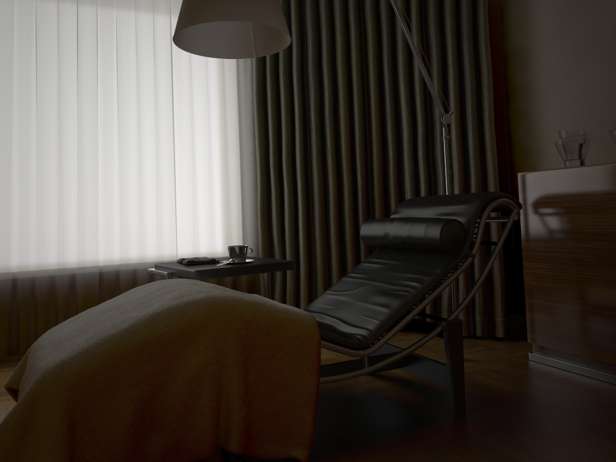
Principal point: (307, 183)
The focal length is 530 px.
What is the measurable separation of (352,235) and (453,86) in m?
1.07

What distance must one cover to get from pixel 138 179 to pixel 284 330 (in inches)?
76.1

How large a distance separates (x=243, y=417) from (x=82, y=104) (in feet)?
7.49

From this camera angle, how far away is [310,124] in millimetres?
3389

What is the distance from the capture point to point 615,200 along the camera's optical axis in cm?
214

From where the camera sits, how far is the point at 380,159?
10.7 ft

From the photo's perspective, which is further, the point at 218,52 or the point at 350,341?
the point at 218,52

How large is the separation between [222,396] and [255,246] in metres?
2.07

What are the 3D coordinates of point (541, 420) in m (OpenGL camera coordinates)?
(0.80, -0.81, -1.83)

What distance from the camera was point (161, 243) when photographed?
3.25 m

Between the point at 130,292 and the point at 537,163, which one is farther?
the point at 537,163

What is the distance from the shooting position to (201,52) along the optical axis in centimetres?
220

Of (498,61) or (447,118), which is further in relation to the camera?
(498,61)

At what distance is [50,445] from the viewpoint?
129 cm

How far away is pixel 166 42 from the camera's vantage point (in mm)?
3374

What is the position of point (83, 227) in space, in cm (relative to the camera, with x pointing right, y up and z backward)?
(-129, -26, -307)

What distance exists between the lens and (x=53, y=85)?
121 inches

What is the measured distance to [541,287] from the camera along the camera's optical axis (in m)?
2.46

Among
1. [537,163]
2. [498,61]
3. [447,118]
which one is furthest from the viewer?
[498,61]

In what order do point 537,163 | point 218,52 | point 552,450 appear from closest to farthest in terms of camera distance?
1. point 552,450
2. point 218,52
3. point 537,163

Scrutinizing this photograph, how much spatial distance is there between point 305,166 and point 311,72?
600 mm

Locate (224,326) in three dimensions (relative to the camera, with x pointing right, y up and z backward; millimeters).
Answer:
(-241, -410, -1523)

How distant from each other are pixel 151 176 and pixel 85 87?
0.65 metres
